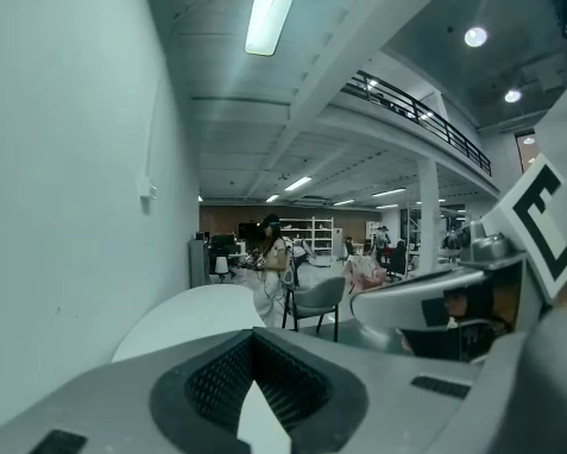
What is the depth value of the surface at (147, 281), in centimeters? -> about 67.8 cm
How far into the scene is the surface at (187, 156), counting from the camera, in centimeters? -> about 159.3 cm
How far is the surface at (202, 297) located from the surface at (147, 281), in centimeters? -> about 35.5 cm
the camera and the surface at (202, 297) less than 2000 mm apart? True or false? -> true
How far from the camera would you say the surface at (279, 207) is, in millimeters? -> about 5331 mm
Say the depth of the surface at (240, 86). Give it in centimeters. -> about 154.5 cm
